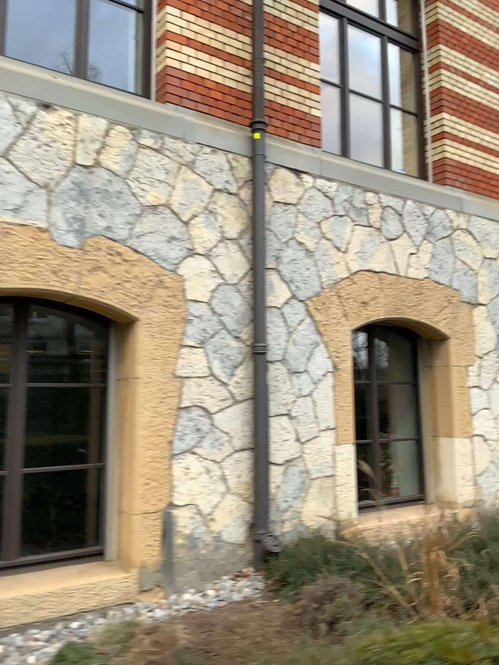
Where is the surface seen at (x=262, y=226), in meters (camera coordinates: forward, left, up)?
(4.82, -0.10, 0.82)

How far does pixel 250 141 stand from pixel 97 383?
2.18 metres

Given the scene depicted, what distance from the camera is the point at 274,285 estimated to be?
490 centimetres

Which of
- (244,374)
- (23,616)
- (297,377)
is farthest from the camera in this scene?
(297,377)

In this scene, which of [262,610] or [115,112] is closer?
[262,610]

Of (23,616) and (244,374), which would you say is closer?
(23,616)

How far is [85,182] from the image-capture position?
4.10m

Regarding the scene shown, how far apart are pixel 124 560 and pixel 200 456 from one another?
830 millimetres

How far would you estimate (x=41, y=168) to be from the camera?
3927mm

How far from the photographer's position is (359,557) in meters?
3.88

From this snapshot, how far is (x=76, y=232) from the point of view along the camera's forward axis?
403 cm

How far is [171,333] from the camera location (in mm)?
4357

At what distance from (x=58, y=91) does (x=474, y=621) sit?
3.82 m

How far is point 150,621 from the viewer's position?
3685 mm

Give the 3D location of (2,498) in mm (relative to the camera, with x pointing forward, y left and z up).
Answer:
(4001, 1559, -1047)

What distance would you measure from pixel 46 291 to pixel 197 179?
1.44 meters

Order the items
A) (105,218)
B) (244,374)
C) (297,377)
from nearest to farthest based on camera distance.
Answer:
1. (105,218)
2. (244,374)
3. (297,377)

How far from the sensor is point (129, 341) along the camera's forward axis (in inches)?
168

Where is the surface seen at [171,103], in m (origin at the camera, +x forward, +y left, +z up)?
(4.67, 0.59, 1.73)

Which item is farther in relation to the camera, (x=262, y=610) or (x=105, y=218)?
(x=105, y=218)

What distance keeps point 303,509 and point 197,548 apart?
994 mm

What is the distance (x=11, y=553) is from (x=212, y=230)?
8.41ft

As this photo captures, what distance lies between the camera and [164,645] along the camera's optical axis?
336 cm
